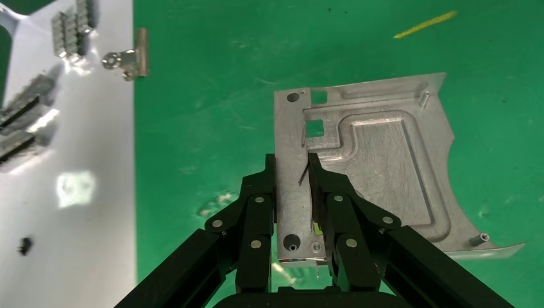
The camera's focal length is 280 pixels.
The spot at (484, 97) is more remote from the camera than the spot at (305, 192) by 4.2 in.
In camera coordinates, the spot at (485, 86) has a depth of 10.2 in.
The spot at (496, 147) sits 9.6 in from the camera.
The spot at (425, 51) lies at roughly 11.1 in from the camera.
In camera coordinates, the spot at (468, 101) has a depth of 10.2 in.
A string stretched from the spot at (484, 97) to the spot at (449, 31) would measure 3.1 in.
